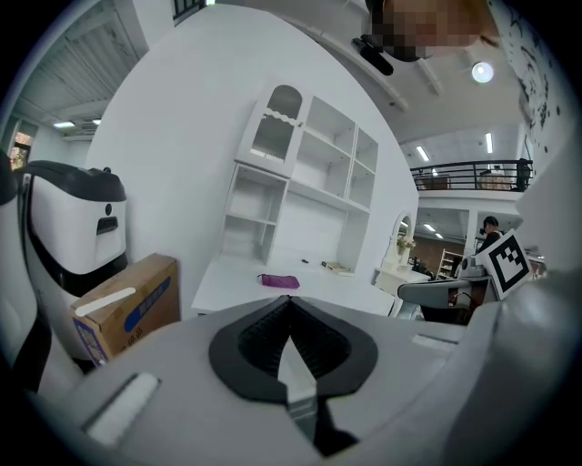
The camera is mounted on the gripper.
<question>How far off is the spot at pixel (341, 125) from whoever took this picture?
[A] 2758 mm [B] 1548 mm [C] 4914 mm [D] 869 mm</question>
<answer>D</answer>
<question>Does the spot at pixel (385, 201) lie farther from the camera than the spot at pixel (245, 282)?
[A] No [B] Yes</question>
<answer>B</answer>
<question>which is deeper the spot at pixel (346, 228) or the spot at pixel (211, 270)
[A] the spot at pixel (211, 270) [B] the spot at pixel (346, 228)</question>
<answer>B</answer>
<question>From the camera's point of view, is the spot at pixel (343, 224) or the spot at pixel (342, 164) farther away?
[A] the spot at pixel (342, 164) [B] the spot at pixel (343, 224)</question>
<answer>B</answer>
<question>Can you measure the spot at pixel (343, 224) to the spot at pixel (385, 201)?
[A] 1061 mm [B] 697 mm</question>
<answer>B</answer>
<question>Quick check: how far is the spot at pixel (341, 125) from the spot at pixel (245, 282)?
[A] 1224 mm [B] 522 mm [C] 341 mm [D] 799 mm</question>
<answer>A</answer>
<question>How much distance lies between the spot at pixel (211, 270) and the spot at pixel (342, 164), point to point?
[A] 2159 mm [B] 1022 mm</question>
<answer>B</answer>
